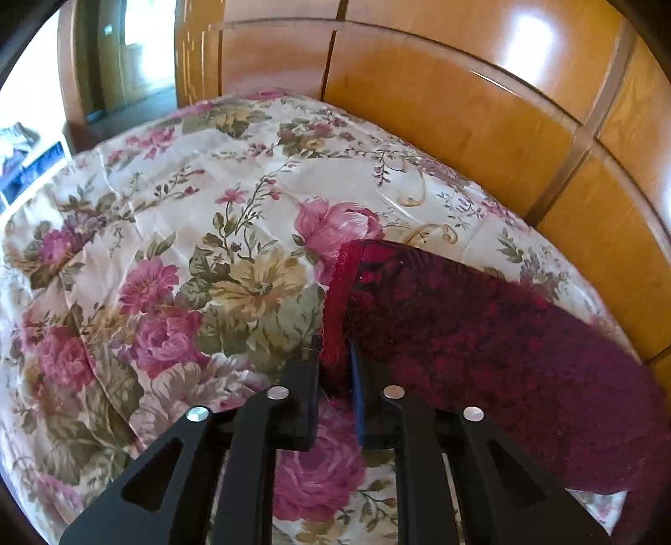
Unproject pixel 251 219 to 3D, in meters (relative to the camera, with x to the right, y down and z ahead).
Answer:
(-0.054, -0.039, 0.156)

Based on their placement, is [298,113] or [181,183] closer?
[181,183]

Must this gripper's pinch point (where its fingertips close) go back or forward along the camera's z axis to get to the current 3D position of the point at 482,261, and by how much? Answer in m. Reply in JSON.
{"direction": "forward", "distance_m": 0.046}

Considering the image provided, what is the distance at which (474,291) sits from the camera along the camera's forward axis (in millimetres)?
134

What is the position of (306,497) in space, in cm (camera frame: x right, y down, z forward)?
(-1.3, 9.4, 8.1)

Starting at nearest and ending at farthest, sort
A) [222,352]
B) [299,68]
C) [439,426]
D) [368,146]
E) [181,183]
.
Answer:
[439,426]
[222,352]
[181,183]
[368,146]
[299,68]

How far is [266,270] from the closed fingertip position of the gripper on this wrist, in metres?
0.06

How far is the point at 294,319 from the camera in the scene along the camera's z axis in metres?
0.13

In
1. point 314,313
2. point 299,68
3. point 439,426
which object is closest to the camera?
point 439,426

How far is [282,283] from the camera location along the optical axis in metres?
0.14

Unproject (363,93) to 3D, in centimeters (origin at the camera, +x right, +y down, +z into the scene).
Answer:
(4.5, -29.8, 33.5)

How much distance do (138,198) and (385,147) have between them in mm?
245

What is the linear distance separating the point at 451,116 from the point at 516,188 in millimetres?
133

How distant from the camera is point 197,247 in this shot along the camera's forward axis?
0.14m

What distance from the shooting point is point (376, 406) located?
0.226ft

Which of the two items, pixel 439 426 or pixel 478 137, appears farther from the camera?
pixel 478 137

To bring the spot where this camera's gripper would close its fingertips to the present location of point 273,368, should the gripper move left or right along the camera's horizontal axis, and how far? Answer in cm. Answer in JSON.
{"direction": "left", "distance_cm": 2.9}

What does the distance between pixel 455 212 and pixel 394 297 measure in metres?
0.13

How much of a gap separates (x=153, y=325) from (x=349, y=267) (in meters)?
0.11

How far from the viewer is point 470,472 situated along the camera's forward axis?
0.04 meters

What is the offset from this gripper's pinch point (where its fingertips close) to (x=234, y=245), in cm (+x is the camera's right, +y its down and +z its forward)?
(-5.9, -5.4, 1.1)

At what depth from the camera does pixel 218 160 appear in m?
0.19

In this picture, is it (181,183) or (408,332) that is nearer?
(408,332)

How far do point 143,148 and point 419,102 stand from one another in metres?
0.36

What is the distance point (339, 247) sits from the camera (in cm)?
15.6

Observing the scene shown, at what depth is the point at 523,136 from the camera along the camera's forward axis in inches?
8.78

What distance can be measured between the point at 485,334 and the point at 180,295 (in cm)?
16.7
